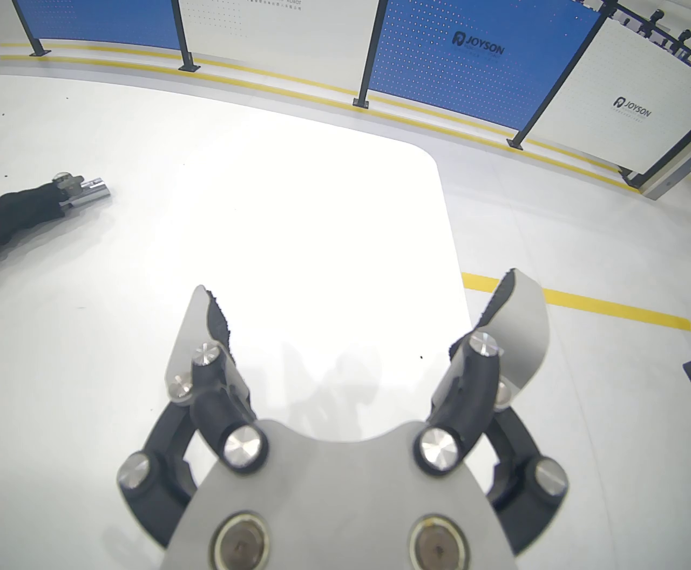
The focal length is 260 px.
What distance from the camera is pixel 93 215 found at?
0.243 m

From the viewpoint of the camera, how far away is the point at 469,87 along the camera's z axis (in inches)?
79.33

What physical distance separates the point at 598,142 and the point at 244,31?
315.6 cm

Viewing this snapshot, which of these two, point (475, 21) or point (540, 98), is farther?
point (540, 98)

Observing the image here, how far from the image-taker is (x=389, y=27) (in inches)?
69.59

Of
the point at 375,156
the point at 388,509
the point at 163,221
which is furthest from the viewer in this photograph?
the point at 375,156

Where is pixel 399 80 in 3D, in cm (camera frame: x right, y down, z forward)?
(44.1, -157.1, 204.7)

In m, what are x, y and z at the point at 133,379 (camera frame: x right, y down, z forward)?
(-0.152, 0.076, 0.177)

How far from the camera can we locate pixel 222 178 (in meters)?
0.303

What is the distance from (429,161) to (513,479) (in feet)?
1.384

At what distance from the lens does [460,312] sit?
0.847 ft

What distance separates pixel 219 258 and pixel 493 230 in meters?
1.649

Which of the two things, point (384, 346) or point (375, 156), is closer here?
point (384, 346)

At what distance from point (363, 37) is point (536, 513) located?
2522 millimetres

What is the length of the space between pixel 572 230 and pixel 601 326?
2.447 feet

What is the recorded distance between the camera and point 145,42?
1963 millimetres

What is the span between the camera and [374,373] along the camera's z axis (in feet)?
0.690

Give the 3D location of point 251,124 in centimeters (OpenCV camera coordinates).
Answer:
(-13.8, -22.0, 37.4)

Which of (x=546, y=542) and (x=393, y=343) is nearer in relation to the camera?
(x=393, y=343)

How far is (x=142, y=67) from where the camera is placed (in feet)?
6.416

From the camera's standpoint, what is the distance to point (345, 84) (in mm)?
2098

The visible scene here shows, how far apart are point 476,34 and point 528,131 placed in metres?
0.948

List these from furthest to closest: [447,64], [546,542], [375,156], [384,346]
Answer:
[447,64], [546,542], [375,156], [384,346]
